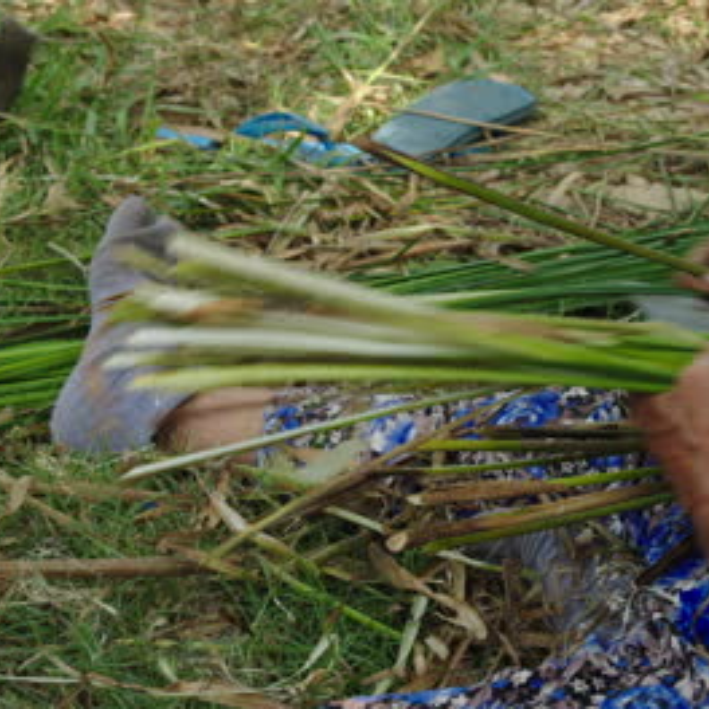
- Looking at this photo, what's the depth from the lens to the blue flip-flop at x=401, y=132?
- About 193.1 centimetres.
